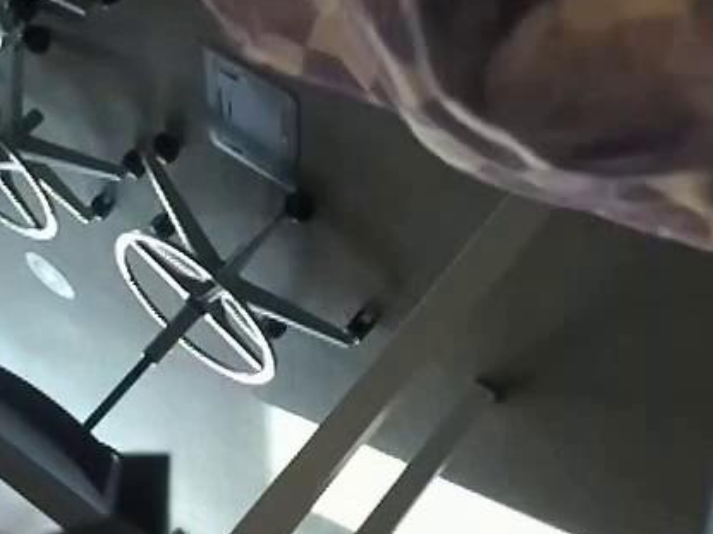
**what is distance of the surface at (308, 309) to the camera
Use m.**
approximately 3.204 meters

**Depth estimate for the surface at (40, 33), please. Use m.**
approximately 3.000 meters

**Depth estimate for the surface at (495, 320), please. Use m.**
approximately 2.709 meters

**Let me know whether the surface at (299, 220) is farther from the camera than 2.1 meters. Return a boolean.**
true

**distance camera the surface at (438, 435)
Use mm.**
approximately 3105 millimeters

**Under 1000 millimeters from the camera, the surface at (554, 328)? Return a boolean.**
false

